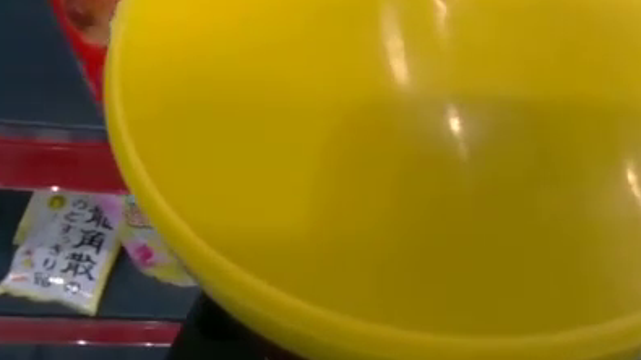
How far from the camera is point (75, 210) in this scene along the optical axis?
75.5 cm

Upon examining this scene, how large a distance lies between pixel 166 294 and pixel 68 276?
0.414 ft

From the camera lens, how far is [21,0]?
426mm

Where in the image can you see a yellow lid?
[448, 137]

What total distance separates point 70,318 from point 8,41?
430mm

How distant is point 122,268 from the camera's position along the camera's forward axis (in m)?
0.742

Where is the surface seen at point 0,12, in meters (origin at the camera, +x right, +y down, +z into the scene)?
(-0.240, -0.126, 0.418)

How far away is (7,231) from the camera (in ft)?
2.487

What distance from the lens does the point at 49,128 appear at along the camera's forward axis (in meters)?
0.358

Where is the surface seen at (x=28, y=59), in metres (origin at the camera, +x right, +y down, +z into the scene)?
(-0.207, -0.085, 0.392)

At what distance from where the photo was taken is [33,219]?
744 mm

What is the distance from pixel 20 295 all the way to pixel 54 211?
0.118m

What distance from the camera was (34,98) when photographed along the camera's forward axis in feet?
1.221

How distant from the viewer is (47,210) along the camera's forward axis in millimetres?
750
